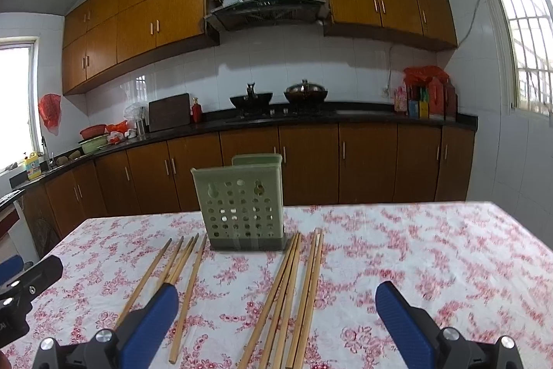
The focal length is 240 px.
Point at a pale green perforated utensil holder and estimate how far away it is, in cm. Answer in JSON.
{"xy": [241, 196], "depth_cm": 34.8}
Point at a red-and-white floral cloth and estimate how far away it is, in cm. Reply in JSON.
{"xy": [464, 262], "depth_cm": 30.2}
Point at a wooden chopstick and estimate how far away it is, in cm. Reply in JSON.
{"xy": [243, 364], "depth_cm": 20.7}
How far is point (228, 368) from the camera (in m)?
0.203
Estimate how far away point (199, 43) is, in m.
1.448
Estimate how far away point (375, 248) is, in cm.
37.3
